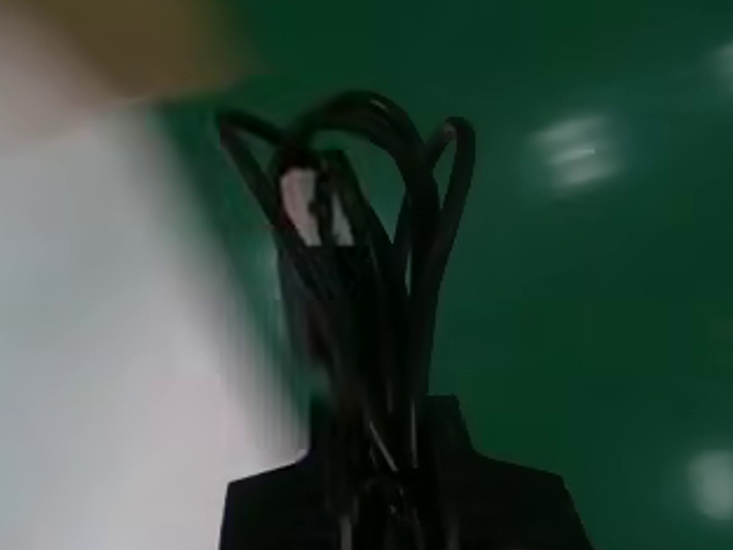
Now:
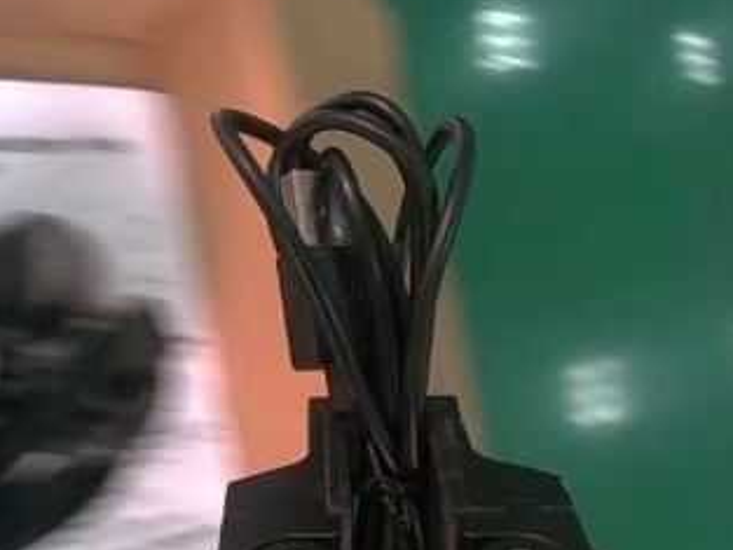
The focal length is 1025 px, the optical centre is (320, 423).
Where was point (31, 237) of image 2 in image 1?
out of view
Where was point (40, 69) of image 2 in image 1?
out of view
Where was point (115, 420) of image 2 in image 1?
out of view
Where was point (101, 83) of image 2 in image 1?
out of view
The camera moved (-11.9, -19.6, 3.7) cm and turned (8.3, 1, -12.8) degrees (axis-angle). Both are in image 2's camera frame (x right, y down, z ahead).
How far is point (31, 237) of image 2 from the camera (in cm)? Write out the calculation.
Match in image 1: out of view, so can't triangulate
Depth by eye ≈ 31.2 cm
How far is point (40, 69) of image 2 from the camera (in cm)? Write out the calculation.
Match in image 1: out of view, so can't triangulate
Depth by eye ≈ 32.1 cm
